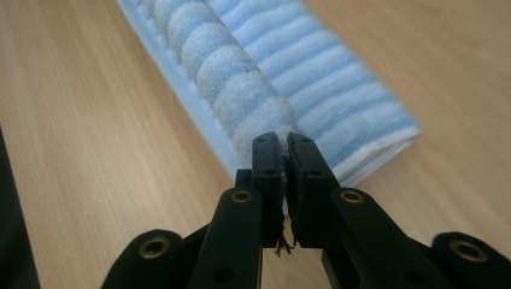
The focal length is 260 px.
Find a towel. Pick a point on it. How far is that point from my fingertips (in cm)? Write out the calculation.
Where the fingertips would meet: pixel (275, 159), depth: about 11.2 cm
Towel: pixel (300, 87), depth: about 18.0 cm
Ahead = object depth - fingertip depth = 18.0 - 11.2 = 6.8 cm
Right of the fingertips: about 2.2 cm
Down from the fingertips: about -4.6 cm
Straight-line distance = sqrt(ahead^2 + right^2 + down^2) = sqrt(6.8^2 + 2.2^2 + (-4.6)^2) = 8.5 cm
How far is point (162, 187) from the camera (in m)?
0.171
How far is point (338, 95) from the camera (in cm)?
17.1
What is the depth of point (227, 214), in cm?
6.5
